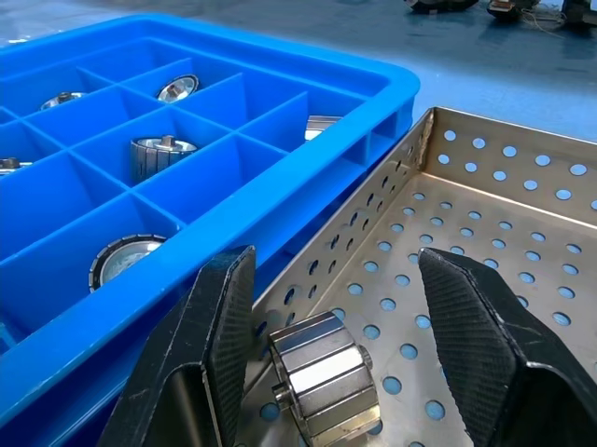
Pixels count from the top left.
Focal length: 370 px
Question: Is the gap between the camera and the point at [185, 128] smaller than 25 centimetres?
Answer: yes

Question: camera to the point at [236, 198] distance pls
Answer: roughly 10.9 centimetres

Question: Could you tell me how far apart the point at [236, 198] and the point at [133, 250] really are?
Answer: roughly 4.4 centimetres

Question: Need to know the nearer one: the point at [133, 250] or the point at [188, 254].
Answer: the point at [188, 254]

Question: The point at [69, 250] — depth?
Answer: roughly 12.8 centimetres

Question: Looking at this photo, what's the depth of the point at [492, 199]?
Answer: roughly 18.8 centimetres

Question: Please compute the straight-line distance between the point at [185, 128] and the point at [492, 199].
Answer: roughly 16.4 centimetres

